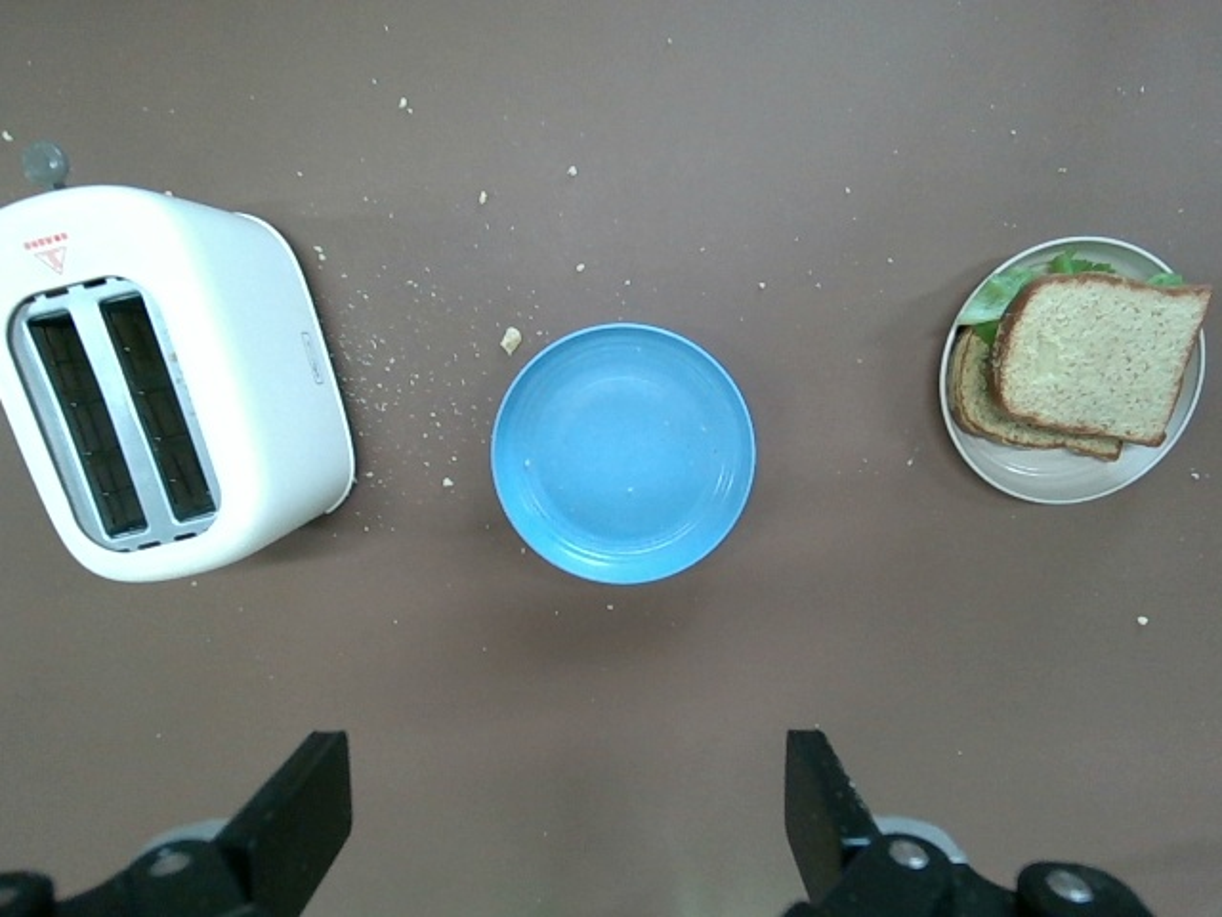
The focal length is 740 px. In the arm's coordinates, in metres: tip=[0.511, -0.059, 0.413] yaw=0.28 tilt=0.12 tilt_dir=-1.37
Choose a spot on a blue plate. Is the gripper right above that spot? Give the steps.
Blue plate: at (621, 434)
Going straight down, the gripper lands at: (609, 434)
Error right in the image ~ 0.009 m
Error up in the image ~ 0.000 m
Image right, in the arm's axes = (cos(yaw), sin(yaw)) = (cos(0.28), sin(0.28)) = (0.961, 0.276)
Image up, in the arm's axes = (-sin(yaw), cos(yaw)) = (-0.276, 0.961)
Move = error right * image right + error up * image up = 0.009 * (0.961, 0.276) + 0.000 * (-0.276, 0.961) = (0.009, 0.002) m
New position = tip + move = (0.511, -0.059) + (0.009, 0.002) = (0.520, -0.057) m
Distance to move = sqrt(0.009**2 + 0.002**2) = 0.009 m
Lined up (within 0.02 m)? 0.009 < 0.02, so yes
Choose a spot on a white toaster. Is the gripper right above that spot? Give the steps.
White toaster: at (172, 392)
Going straight down, the gripper lands at: (609, 434)
Error right in the image ~ -0.252 m
Error up in the image ~ 0.053 m
Image right, in the arm's axes = (cos(yaw), sin(yaw)) = (cos(0.28), sin(0.28)) = (0.961, 0.276)
Image up, in the arm's axes = (-sin(yaw), cos(yaw)) = (-0.276, 0.961)
Move = error right * image right + error up * image up = -0.252 * (0.961, 0.276) + 0.053 * (-0.276, 0.961) = (-0.257, -0.019) m
New position = tip + move = (0.511, -0.059) + (-0.257, -0.019) = (0.254, -0.078) m
Distance to move = sqrt((-0.257)**2 + (-0.019)**2) = 0.258 m
Lined up (within 0.02 m)? 0.258 >= 0.02, so no
